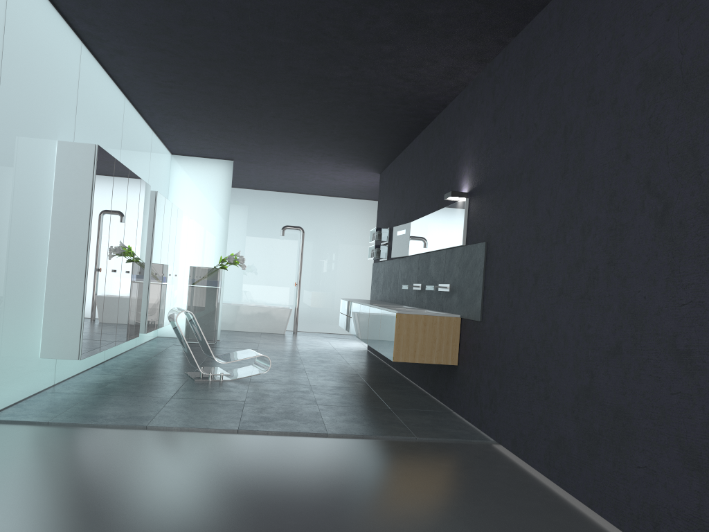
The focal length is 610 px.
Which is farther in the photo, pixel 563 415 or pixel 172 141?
pixel 172 141

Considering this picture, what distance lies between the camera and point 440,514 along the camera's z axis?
3686mm

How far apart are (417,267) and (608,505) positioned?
18.2 feet

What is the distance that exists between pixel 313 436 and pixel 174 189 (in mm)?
8674

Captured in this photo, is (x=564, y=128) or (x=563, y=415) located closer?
(x=563, y=415)

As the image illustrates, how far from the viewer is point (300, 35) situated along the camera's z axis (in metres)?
6.17

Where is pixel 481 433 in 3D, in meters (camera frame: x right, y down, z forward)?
(1.21, 1.48, 5.86)

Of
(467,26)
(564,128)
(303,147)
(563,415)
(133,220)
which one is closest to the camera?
(563,415)

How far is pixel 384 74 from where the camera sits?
23.3ft

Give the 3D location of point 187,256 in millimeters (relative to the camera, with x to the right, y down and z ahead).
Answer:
(-3448, -471, 12712)

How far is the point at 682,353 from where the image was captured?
315cm

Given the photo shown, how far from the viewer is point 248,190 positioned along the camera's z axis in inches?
656

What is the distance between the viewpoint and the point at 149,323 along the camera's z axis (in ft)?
31.6

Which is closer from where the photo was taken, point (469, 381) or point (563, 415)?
point (563, 415)

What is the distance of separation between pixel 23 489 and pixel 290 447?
197cm

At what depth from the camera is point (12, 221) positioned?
17.5ft

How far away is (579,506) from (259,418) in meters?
2.99

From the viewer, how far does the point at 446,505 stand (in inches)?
152

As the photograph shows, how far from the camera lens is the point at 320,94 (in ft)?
26.3

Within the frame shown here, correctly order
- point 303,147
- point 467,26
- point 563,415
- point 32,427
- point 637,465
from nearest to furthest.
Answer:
point 637,465 → point 563,415 → point 32,427 → point 467,26 → point 303,147

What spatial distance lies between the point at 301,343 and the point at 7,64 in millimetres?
9262

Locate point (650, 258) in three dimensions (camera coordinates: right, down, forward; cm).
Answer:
(168, -12, 347)

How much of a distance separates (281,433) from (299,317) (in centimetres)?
1151
